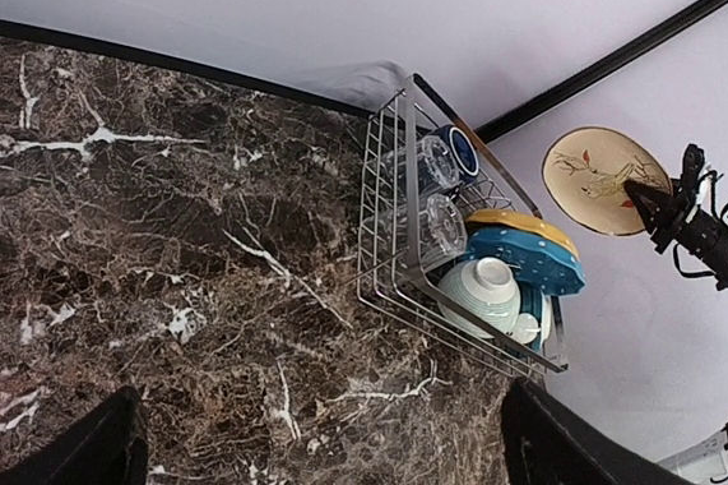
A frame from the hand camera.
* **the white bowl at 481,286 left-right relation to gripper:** right
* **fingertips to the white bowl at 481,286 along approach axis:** 32.0cm
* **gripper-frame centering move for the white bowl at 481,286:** 18.7cm right, 21.6cm down
